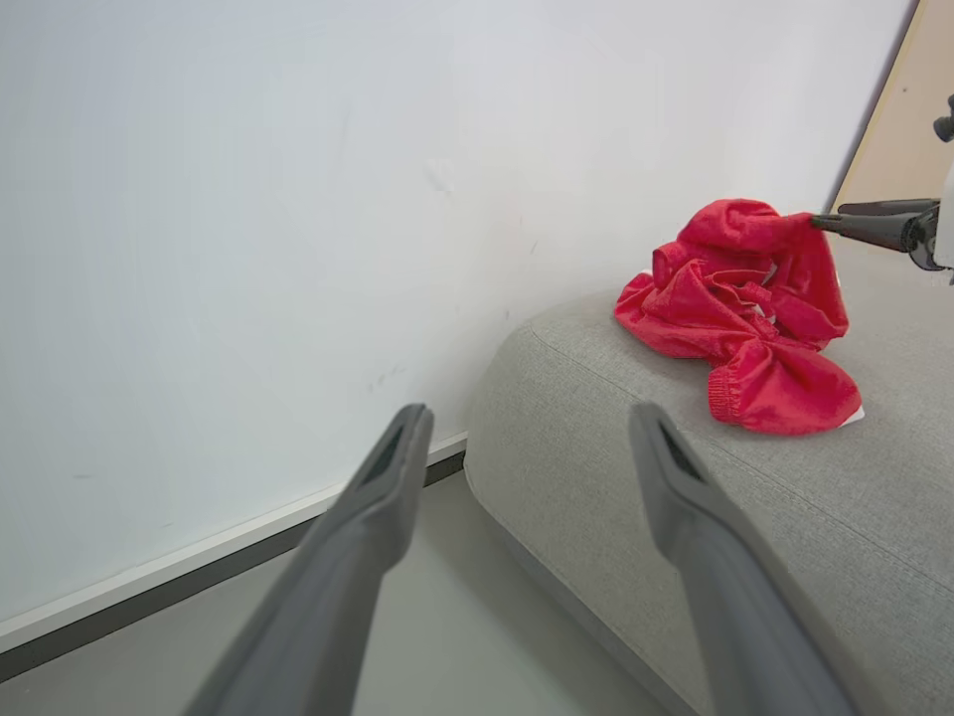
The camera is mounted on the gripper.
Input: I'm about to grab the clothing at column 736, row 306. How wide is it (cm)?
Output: 20.6 cm.
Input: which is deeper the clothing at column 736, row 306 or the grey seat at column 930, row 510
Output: The clothing.
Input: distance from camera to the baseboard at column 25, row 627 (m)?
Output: 0.402 m.
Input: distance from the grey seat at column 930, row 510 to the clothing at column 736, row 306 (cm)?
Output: 19.9 cm.
